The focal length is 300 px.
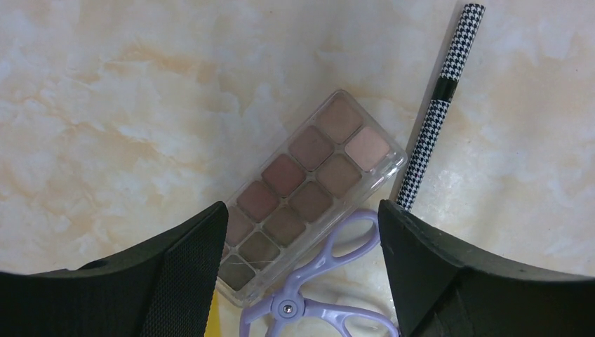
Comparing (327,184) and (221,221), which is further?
(327,184)

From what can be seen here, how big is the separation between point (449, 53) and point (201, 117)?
0.133 meters

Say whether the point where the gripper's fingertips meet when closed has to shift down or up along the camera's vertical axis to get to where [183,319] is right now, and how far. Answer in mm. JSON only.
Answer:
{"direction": "down", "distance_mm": 27}

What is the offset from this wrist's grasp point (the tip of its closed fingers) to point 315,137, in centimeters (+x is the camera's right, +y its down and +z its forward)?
(0.7, -3.6, 1.2)

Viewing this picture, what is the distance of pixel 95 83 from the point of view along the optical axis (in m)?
0.166

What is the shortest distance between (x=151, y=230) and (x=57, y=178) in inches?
2.50

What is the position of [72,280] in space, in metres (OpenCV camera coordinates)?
(-0.037, 0.018, 0.049)

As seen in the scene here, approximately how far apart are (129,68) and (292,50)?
8.9 centimetres

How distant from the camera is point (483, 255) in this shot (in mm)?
81

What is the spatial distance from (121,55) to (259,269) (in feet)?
0.461

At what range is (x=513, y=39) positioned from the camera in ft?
0.491

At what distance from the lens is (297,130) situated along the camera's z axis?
162 mm

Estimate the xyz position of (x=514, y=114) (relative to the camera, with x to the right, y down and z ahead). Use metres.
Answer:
(0.111, -0.028, 0.157)

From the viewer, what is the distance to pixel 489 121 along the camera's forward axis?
0.158 metres

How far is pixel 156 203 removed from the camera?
178mm

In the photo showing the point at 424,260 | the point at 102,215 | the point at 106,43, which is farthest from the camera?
the point at 102,215

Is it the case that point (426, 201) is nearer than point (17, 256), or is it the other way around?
point (426, 201)

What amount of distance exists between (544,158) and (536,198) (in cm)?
2.2

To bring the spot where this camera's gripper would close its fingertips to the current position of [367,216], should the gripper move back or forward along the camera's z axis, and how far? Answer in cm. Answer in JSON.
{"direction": "forward", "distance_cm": 2.0}

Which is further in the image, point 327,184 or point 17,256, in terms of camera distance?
point 17,256

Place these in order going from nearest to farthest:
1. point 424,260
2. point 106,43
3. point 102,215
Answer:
1. point 424,260
2. point 106,43
3. point 102,215

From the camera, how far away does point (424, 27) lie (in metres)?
0.151

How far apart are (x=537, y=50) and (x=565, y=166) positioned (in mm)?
63

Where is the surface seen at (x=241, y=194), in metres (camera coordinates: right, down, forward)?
(-0.034, 0.015, 0.170)

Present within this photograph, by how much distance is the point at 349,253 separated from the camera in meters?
0.172

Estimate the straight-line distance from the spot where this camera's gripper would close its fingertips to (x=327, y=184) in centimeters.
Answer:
2.4

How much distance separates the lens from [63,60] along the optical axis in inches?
6.46
